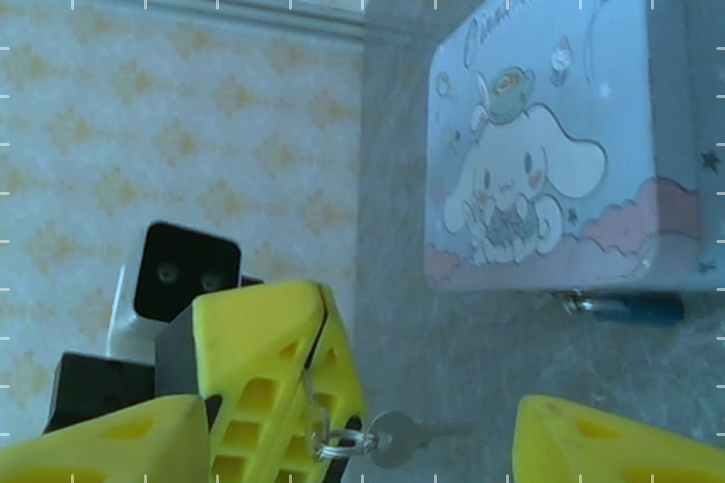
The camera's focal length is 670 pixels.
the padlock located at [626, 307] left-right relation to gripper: right
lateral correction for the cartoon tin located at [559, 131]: 7 cm right
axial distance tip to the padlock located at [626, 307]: 14 cm
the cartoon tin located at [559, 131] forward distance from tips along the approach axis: 14 cm
